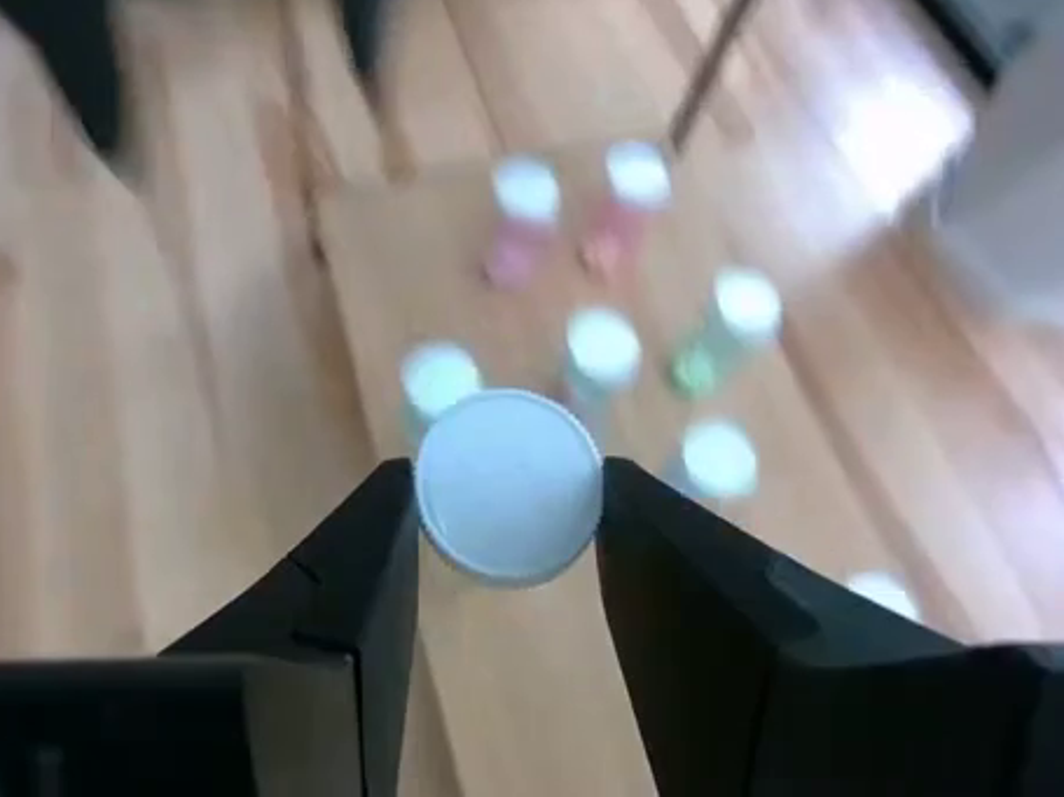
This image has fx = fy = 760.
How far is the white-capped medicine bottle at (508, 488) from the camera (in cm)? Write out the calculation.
Physical size ≈ 2.6 cm
Edge pixels: (508, 391), (508, 585)
Size in pixels = 585 − 391 = 194 px
Depth = focal length × physical size ÷ size in pixels = 760 × 2.6 ÷ 194 = 10.2 cm
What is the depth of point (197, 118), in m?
0.445
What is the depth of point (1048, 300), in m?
0.404
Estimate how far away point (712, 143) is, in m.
0.471
